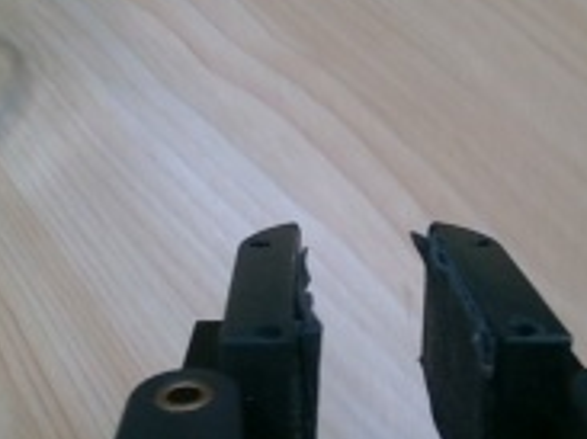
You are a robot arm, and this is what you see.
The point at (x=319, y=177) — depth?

The depth is 20 centimetres.

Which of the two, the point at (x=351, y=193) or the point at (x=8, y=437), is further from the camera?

The point at (x=351, y=193) sits farther back.

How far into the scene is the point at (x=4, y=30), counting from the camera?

Looks like 22 centimetres.

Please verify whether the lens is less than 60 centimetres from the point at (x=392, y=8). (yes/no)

yes

